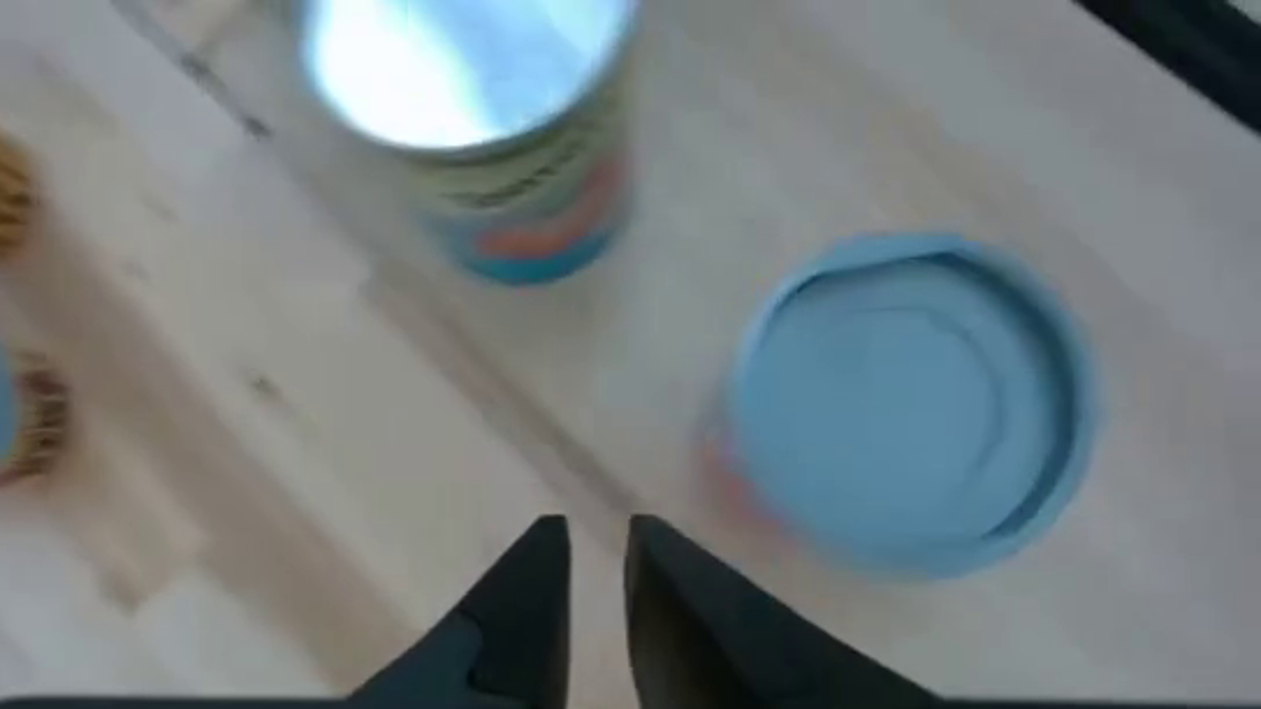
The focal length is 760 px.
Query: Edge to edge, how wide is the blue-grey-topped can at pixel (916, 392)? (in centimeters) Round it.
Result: 6 cm.
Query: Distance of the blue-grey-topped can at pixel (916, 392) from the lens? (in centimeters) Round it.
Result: 15 cm.
